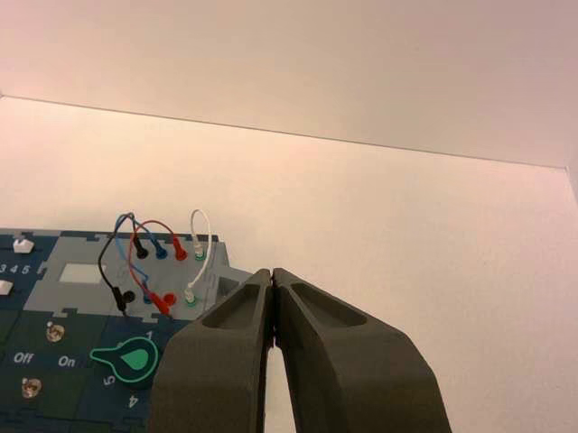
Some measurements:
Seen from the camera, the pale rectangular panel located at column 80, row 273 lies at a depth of 0.407 m.
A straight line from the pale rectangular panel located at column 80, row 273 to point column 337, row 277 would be 0.309 m long.
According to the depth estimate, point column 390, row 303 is 0.480 m from the camera.
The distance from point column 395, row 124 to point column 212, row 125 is 0.329 m.
